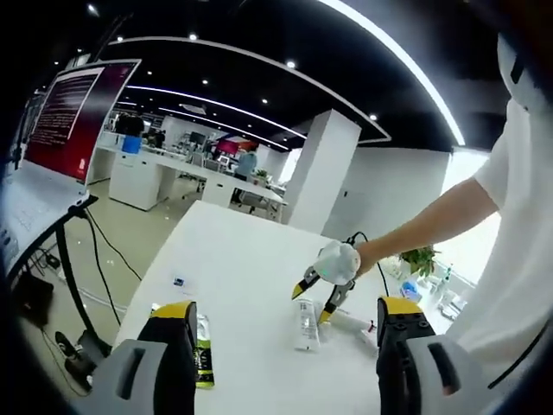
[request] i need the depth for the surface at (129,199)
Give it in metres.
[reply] About 1.867 metres.
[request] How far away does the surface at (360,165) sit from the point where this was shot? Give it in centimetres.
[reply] About 359.3 centimetres.
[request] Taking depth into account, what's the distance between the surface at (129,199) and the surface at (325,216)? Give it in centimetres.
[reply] About 320.7 centimetres.
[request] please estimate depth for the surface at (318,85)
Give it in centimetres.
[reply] About 213.8 centimetres.
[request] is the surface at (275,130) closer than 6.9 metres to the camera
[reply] Yes.
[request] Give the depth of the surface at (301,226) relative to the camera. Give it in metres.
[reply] About 3.118 metres.
